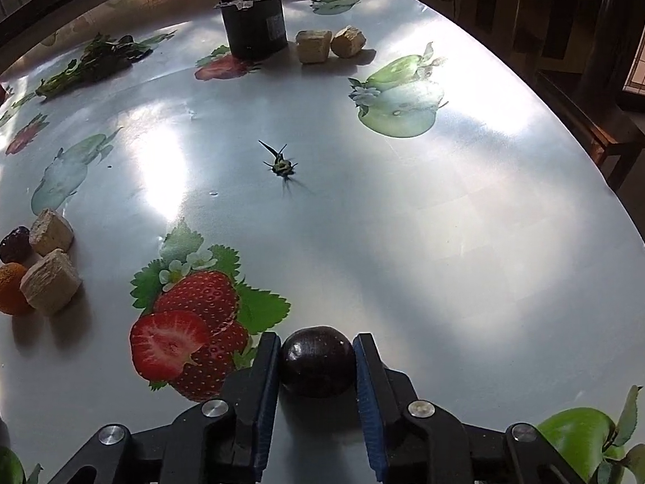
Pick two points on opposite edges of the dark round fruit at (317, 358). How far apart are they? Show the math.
Physical size ≈ 2.5 cm
Opposite edges: (317, 326), (317, 398)
Size in the image = 398 - 326 = 72 px
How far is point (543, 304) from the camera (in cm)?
11.6
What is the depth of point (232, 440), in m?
0.070
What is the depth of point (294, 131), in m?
0.207
